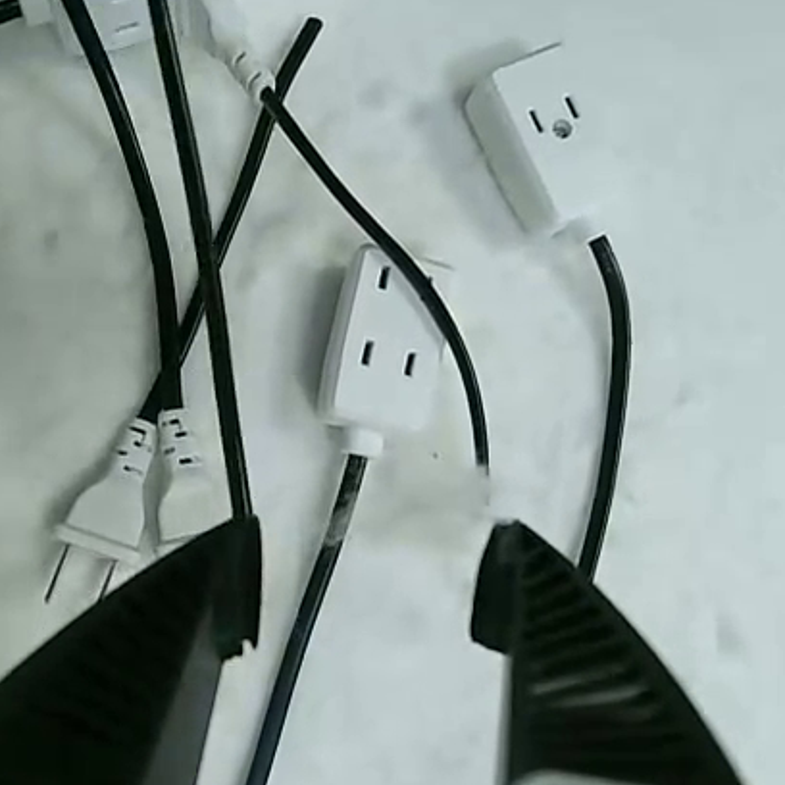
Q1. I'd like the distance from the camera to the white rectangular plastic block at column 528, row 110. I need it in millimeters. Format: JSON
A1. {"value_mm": 252}

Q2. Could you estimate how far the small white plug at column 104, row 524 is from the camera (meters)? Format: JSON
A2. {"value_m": 0.234}

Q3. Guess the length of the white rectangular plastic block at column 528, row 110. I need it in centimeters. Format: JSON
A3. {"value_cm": 4.8}

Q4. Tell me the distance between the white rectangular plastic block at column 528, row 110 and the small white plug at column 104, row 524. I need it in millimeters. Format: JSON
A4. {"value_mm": 167}

